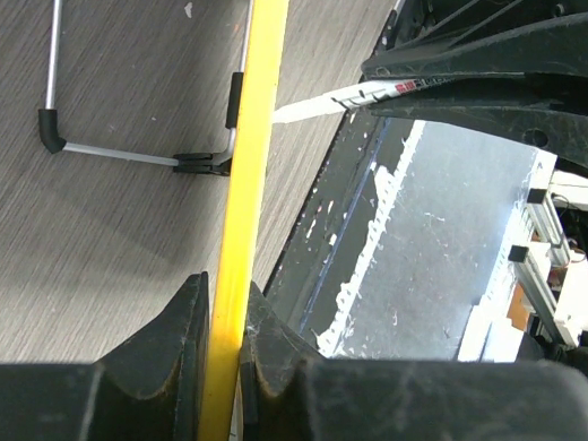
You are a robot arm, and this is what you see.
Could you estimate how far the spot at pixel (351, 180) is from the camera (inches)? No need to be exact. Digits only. 20
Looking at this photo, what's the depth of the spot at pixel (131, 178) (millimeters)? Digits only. 318
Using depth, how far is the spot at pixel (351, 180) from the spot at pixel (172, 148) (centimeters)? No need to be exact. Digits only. 22
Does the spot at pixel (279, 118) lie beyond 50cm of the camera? no
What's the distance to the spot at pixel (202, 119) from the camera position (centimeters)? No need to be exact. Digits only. 36
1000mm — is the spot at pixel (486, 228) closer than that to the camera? yes
